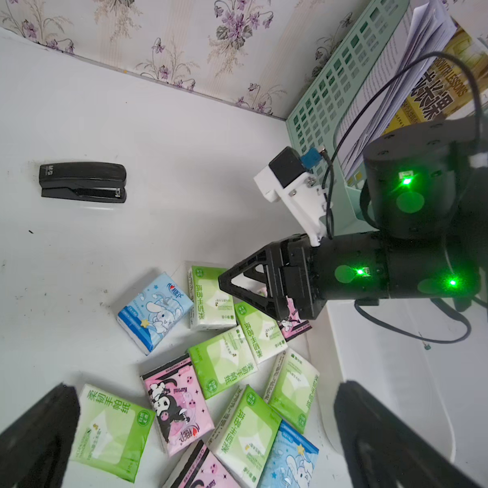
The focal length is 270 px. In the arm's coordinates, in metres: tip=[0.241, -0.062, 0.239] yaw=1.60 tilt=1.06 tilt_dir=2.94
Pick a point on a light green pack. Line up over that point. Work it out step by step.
Light green pack: pixel (114, 424)
Where the gripper would land: (126, 409)
Gap right in the picture: about -0.009 m
Gap up in the picture: about -0.011 m
Picture right, in the arm's axes = (cos(yaw), sin(yaw)) = (cos(1.60), sin(1.60)) = (-0.029, 1.000)
Picture up, in the arm's axes = (-sin(yaw), cos(yaw)) = (-1.000, -0.029)
Move = gap right * picture right + gap up * picture up = -0.009 * (-0.029, 1.000) + (-0.011) * (-1.000, -0.029) = (0.011, -0.009) m
New position = tip + move = (0.241, -0.062) + (0.011, -0.009) = (0.252, -0.071) m
Length of the move = sqrt(0.011^2 + (-0.009)^2) = 0.014 m
Already lined up (within 0.02 m)? 0.014 < 0.02, so yes
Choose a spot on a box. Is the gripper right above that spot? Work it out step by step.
Box: pixel (171, 383)
Where the gripper would land: (126, 409)
Gap right in the picture: about 0.042 m
Gap up in the picture: about 0.022 m
Picture right, in the arm's axes = (cos(yaw), sin(yaw)) = (cos(1.60), sin(1.60)) = (-0.029, 1.000)
Picture up, in the arm's axes = (-sin(yaw), cos(yaw)) = (-1.000, -0.029)
Move = gap right * picture right + gap up * picture up = 0.042 * (-0.029, 1.000) + 0.022 * (-1.000, -0.029) = (-0.023, 0.041) m
New position = tip + move = (0.241, -0.062) + (-0.023, 0.041) = (0.218, -0.021) m
Length of the move = sqrt((-0.023)^2 + 0.041^2) = 0.047 m
Lined up (within 0.02 m)? 0.047 >= 0.02, so no
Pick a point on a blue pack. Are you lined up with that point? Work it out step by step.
Blue pack: pixel (149, 316)
Where the gripper would land: (126, 409)
Gap right in the picture: about 0.013 m
Gap up in the picture: about 0.086 m
Picture right, in the arm's axes = (cos(yaw), sin(yaw)) = (cos(1.60), sin(1.60)) = (-0.029, 1.000)
Picture up, in the arm's axes = (-sin(yaw), cos(yaw)) = (-1.000, -0.029)
Move = gap right * picture right + gap up * picture up = 0.013 * (-0.029, 1.000) + 0.086 * (-1.000, -0.029) = (-0.086, 0.011) m
New position = tip + move = (0.241, -0.062) + (-0.086, 0.011) = (0.155, -0.051) m
Length of the move = sqrt((-0.086)^2 + 0.011^2) = 0.087 m
Lined up (within 0.02 m)? 0.087 >= 0.02, so no
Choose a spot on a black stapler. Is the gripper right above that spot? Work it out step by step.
Black stapler: pixel (87, 180)
Where the gripper would land: (126, 409)
Gap right in the picture: about -0.085 m
Gap up in the picture: about 0.232 m
Picture right, in the arm's axes = (cos(yaw), sin(yaw)) = (cos(1.60), sin(1.60)) = (-0.029, 1.000)
Picture up, in the arm's axes = (-sin(yaw), cos(yaw)) = (-1.000, -0.029)
Move = gap right * picture right + gap up * picture up = -0.085 * (-0.029, 1.000) + 0.232 * (-1.000, -0.029) = (-0.230, -0.092) m
New position = tip + move = (0.241, -0.062) + (-0.230, -0.092) = (0.011, -0.154) m
Length of the move = sqrt((-0.230)^2 + (-0.092)^2) = 0.248 m
Lined up (within 0.02 m)? 0.248 >= 0.02, so no
